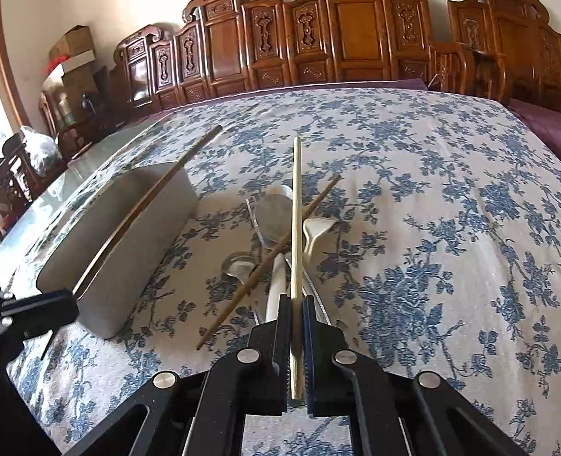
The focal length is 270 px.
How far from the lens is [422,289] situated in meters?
0.172

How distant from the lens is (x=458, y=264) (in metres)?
0.178

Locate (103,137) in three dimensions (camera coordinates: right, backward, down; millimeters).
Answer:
(-1237, -1486, -634)

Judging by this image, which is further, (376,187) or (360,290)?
(376,187)

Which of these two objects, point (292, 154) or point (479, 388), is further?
point (292, 154)

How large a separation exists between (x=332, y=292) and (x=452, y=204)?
159 millimetres

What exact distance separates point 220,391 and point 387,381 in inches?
1.87

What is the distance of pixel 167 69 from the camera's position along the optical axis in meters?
1.363

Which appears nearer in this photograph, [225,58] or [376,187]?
[376,187]

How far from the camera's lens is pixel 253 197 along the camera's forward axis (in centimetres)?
30.2

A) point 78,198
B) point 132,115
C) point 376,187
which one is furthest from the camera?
point 132,115

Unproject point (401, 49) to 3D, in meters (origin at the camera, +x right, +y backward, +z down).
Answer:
(0.536, -0.933, -0.825)

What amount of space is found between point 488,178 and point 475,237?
0.389 feet

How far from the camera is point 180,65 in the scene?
132.8 cm

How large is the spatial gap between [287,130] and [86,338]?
41.5 cm

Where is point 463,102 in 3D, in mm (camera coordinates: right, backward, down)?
(409, -456, -293)

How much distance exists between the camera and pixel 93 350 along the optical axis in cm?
18.4

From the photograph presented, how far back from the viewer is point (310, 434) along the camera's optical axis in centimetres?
11.8

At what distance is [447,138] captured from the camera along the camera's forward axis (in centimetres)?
33.1

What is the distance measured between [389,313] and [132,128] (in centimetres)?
98.4

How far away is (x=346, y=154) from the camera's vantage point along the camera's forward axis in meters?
0.334

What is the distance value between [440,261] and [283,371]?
170 mm

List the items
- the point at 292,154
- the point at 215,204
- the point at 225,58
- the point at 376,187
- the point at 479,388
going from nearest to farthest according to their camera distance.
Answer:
the point at 479,388 → the point at 376,187 → the point at 215,204 → the point at 292,154 → the point at 225,58
